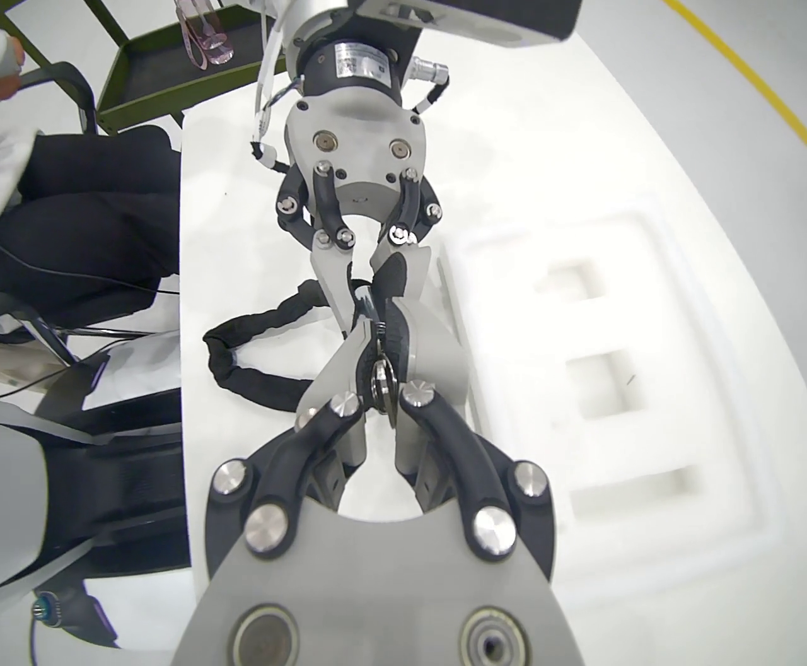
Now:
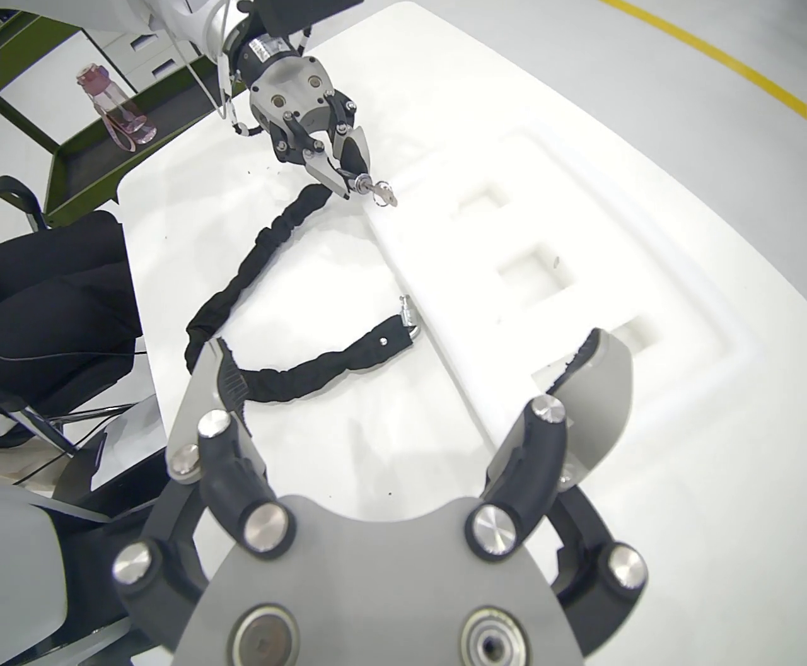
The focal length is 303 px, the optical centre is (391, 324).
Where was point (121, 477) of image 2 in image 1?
[116, 405]
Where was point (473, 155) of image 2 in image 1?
[581, 227]
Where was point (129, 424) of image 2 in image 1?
[135, 355]
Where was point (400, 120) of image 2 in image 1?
[506, 148]
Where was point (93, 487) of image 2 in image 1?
[85, 407]
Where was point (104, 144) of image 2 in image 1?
[175, 51]
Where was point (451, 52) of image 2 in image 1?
[582, 86]
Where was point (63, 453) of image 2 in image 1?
[61, 362]
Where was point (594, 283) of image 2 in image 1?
[661, 415]
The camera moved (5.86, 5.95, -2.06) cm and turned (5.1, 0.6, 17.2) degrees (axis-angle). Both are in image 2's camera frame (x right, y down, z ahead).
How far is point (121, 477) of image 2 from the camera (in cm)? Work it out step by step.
Same point in image 1: (116, 405)
Lens distortion: too large to triangulate
Depth by eye ≈ 55.9 cm
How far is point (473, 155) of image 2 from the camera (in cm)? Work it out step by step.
Same point in image 1: (581, 227)
Lens distortion: too large to triangulate
Depth by eye ≈ 30.3 cm
